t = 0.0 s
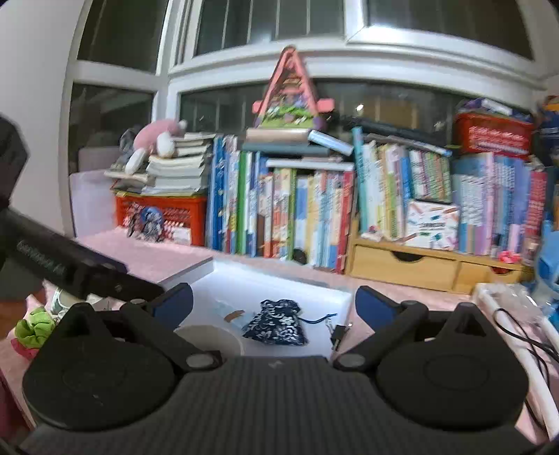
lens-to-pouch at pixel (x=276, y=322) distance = 33.0 cm
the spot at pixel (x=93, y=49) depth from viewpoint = 53.7 cm
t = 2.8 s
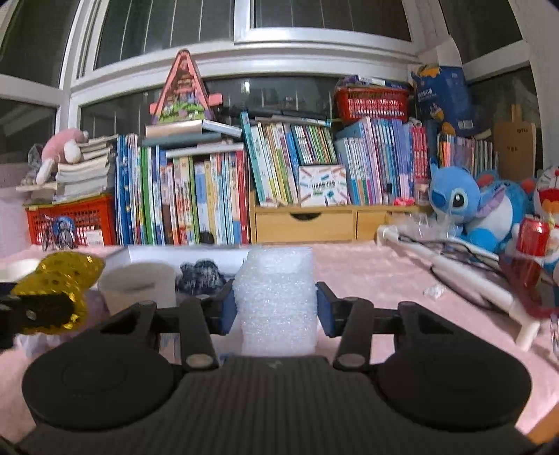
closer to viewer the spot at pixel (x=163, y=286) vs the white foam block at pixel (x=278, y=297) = the white foam block at pixel (x=278, y=297)
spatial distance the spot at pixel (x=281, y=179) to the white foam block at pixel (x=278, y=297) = 56.0 cm
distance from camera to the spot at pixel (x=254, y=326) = 12.5 cm
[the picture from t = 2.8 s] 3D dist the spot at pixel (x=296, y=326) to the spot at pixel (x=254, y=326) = 2.1 cm
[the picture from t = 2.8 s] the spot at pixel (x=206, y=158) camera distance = 62.6 cm
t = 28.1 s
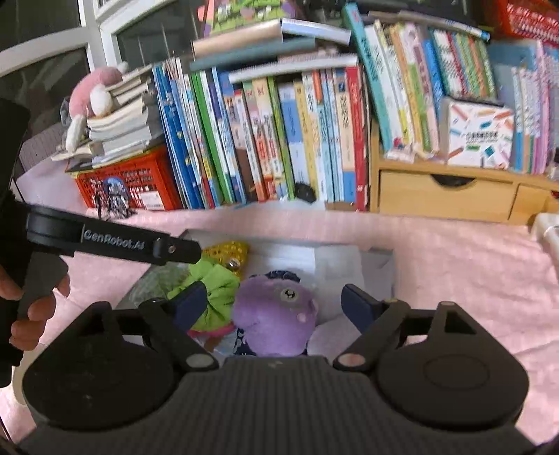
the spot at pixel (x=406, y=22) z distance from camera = 26.5 cm
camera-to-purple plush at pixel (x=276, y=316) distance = 19.9 cm
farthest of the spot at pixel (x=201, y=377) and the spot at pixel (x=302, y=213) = the spot at pixel (x=302, y=213)
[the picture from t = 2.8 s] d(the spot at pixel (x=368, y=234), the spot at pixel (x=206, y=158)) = 44.8 cm
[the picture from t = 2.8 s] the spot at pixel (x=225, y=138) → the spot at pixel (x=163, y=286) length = 49.4 cm
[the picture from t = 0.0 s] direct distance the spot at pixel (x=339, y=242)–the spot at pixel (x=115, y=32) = 100.4 cm
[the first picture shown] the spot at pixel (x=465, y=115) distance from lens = 44.1 cm
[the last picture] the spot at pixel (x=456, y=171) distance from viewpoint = 31.1 cm
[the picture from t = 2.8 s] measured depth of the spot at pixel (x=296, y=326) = 12.3 cm
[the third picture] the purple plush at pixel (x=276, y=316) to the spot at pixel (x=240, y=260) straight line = 13.3 cm
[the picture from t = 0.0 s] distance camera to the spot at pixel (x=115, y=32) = 59.1 cm
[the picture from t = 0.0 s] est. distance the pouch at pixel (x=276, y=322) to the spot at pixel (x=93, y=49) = 93.9 cm
